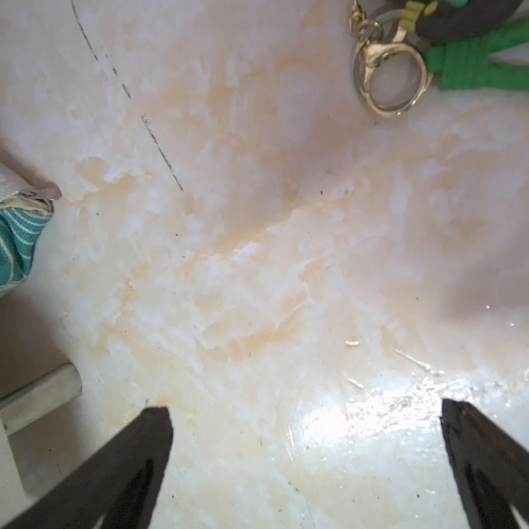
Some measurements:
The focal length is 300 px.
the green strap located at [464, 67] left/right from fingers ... Right by 5.2 centimeters.
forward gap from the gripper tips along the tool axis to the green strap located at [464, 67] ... 5.3 centimeters.
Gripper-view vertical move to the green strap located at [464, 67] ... Up.
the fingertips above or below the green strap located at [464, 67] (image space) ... Below.
